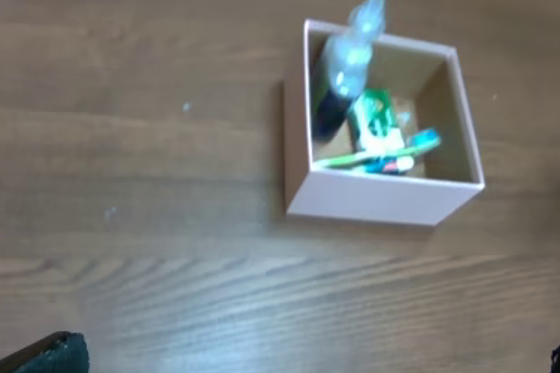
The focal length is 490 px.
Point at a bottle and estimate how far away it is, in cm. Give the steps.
Position in the image: (338, 85)
Opposite edges: (321, 57), (365, 71)
Size in the image = sqrt((365 - 321)^2 + (71 - 57)^2) = 46 px
Physical size ≈ 5.0 cm
Distance = focal length * physical size / size in the image = 490 * 5.0 / 46 = 53.3 cm
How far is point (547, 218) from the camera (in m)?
0.638
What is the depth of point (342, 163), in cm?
55.5
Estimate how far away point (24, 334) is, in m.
0.412
